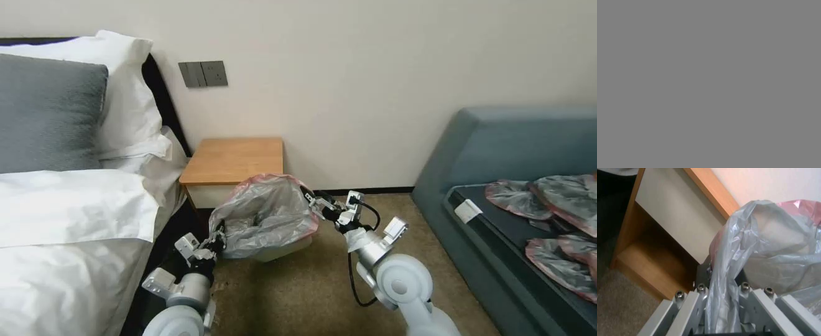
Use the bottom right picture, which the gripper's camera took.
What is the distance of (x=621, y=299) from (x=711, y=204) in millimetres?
426

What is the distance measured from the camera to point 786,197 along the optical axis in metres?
0.554

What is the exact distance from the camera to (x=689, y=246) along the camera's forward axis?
1.220 ft

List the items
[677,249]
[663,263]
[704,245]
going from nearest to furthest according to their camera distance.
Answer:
[704,245] < [663,263] < [677,249]

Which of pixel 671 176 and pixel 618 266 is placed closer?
pixel 671 176

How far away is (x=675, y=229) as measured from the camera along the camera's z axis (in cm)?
35.3

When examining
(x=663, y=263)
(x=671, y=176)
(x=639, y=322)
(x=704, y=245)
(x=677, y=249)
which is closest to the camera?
(x=671, y=176)

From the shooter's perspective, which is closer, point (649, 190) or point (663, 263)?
point (649, 190)

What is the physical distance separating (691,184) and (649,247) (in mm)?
368

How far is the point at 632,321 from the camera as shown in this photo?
1.364 feet

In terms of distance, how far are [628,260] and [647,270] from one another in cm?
7.7

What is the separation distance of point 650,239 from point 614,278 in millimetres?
196

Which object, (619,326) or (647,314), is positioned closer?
(619,326)

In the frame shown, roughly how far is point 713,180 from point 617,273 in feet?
1.530

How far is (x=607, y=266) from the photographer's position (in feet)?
1.444

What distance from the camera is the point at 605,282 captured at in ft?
1.355

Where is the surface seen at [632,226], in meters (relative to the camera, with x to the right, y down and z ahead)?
(-0.279, -0.073, 0.405)

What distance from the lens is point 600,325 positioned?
1.173 ft

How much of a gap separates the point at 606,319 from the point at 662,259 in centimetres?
26.1

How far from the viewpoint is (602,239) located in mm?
454

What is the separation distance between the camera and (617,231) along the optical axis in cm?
50.7

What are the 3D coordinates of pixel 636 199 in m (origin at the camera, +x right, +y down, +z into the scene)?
(-0.212, -0.118, 0.328)

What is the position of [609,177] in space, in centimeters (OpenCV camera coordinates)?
(-27.9, -15.9, 31.3)
